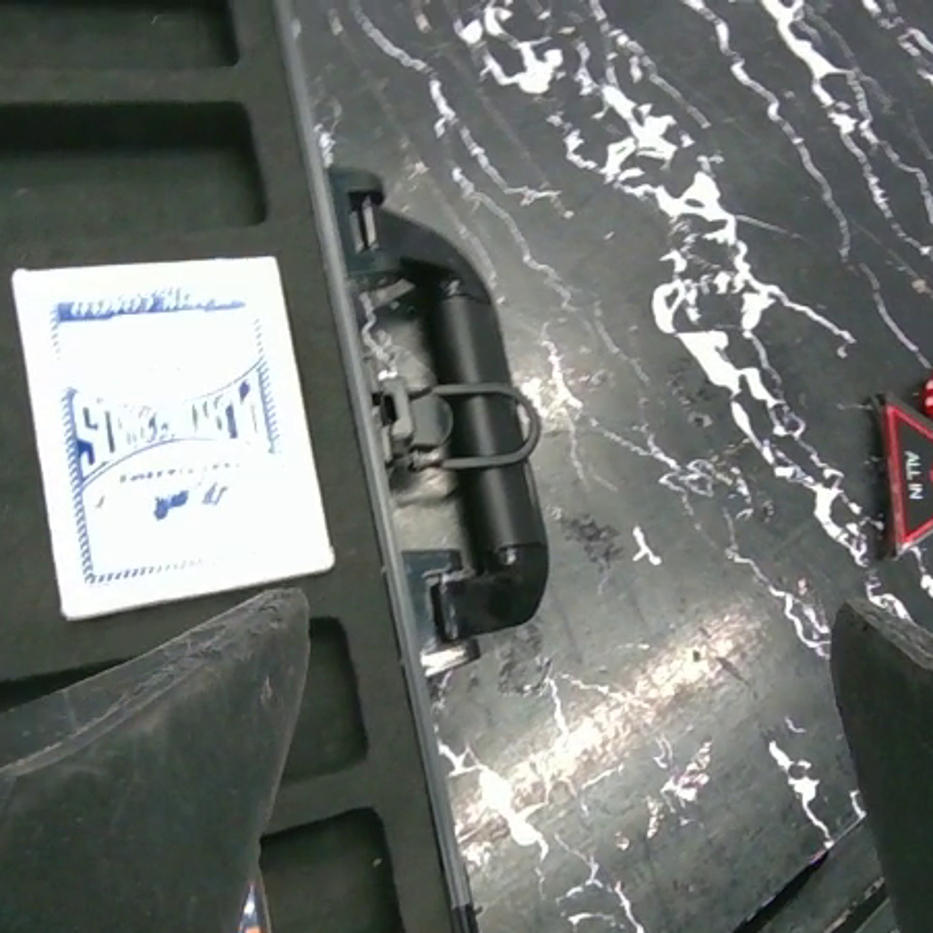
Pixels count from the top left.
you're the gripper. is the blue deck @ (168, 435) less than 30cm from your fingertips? yes
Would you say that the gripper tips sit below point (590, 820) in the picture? no
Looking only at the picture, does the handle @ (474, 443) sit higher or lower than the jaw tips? higher
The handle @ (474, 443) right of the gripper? no
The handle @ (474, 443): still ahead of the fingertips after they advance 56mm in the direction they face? yes
